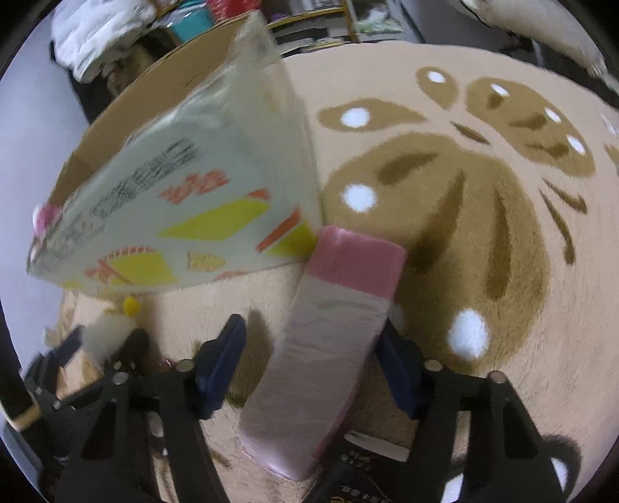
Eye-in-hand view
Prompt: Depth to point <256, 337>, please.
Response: 13.3 centimeters

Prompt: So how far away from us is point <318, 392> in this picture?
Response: 9.5 centimeters

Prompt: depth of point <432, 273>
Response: 11.5 centimeters

